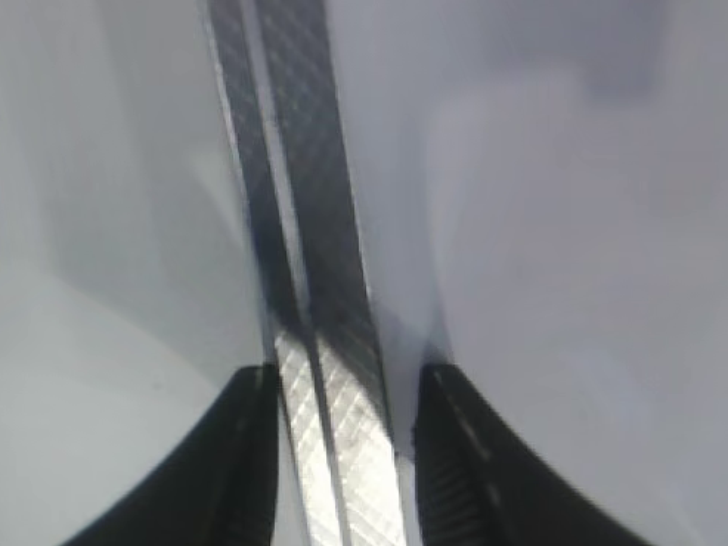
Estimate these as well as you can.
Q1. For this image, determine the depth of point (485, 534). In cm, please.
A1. 8.0 centimeters

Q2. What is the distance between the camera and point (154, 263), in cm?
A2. 11.0 centimeters

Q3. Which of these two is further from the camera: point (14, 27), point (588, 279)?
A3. point (588, 279)

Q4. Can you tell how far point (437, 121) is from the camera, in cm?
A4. 10.5 centimeters

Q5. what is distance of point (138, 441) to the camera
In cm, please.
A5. 12.0 centimeters

